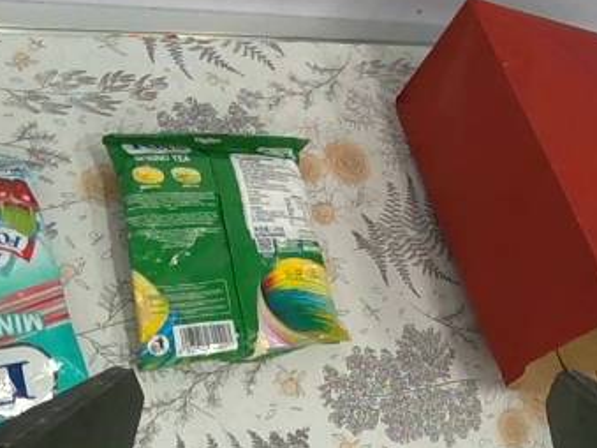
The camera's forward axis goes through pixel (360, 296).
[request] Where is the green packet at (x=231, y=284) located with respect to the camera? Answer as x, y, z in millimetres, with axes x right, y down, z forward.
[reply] (-77, -6, 414)
